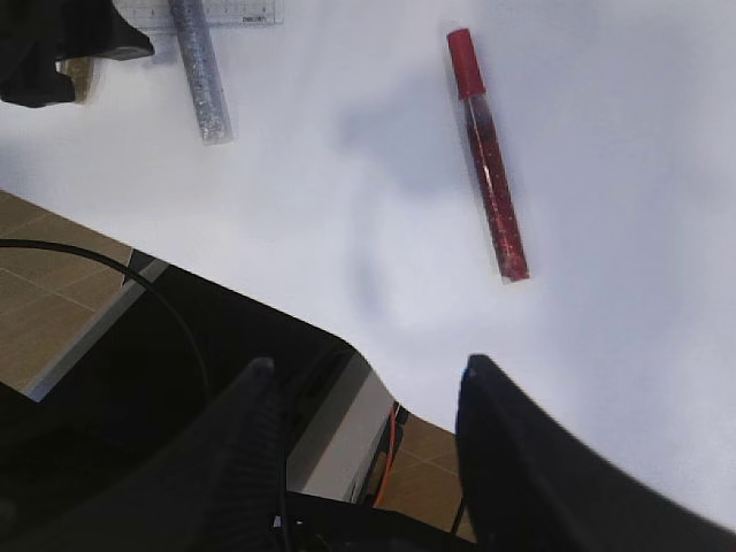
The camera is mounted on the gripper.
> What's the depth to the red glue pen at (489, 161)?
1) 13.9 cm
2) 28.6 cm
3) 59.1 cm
2)
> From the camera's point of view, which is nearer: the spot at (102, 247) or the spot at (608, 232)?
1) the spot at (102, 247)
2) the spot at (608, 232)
2)
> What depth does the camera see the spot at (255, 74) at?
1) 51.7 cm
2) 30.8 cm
2)
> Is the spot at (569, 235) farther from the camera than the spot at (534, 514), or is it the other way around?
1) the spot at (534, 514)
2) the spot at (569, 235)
2)
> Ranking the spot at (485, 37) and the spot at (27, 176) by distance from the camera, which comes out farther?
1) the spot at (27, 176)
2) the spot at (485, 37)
1)
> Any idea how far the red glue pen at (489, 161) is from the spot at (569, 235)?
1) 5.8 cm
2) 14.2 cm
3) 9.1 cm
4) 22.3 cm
1)
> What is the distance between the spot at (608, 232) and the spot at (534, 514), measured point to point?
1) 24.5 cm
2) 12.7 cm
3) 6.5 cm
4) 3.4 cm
1)
